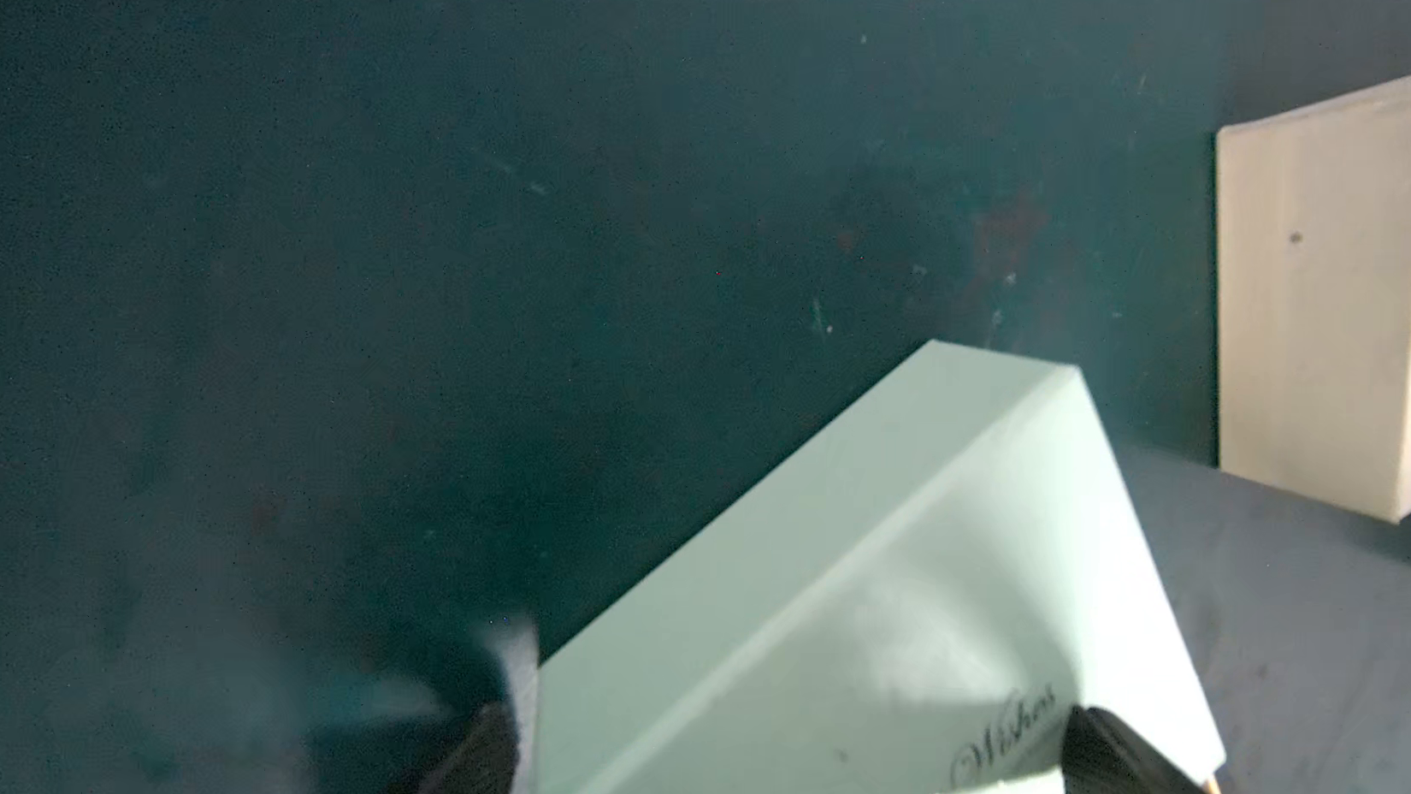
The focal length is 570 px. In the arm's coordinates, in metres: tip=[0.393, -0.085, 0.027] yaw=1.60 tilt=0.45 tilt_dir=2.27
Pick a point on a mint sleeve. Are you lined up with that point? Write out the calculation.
Mint sleeve: pixel (821, 632)
Going straight down, the gripper lands at: (792, 746)
Error right in the picture ≈ -0.001 m
Error up in the picture ≈ 0.027 m
Picture right, in the arm's axes = (cos(yaw), sin(yaw)) = (cos(1.60), sin(1.60)) = (-0.029, 1.000)
Picture up, in the arm's axes = (-sin(yaw), cos(yaw)) = (-1.000, -0.029)
Move = error right · picture right + error up · picture up = -0.001 · (-0.029, 1.000) + 0.027 · (-1.000, -0.029) = (-0.027, -0.002) m
Target = tip + move = (0.393, -0.085) + (-0.027, -0.002) = (0.366, -0.087) m
Distance to move = √((-0.027)² + (-0.002)²) = 0.027 m
Lined up (within 0.02 m)? 0.027 ≥ 0.02, so no
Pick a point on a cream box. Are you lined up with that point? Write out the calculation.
Cream box: pixel (1330, 304)
Going straight down, the gripper lands at: (792, 746)
Error right in the picture ≈ 0.116 m
Error up in the picture ≈ 0.068 m
Picture right, in the arm's axes = (cos(yaw), sin(yaw)) = (cos(1.60), sin(1.60)) = (-0.029, 1.000)
Picture up, in the arm's axes = (-sin(yaw), cos(yaw)) = (-1.000, -0.029)
Move = error right · picture right + error up · picture up = 0.116 · (-0.029, 1.000) + 0.068 · (-1.000, -0.029) = (-0.071, 0.114) m
Target = tip + move = (0.393, -0.085) + (-0.071, 0.114) = (0.322, 0.029) m
Distance to move = √((-0.071)² + 0.114²) = 0.134 m
Lined up (within 0.02 m)? 0.134 ≥ 0.02, so no
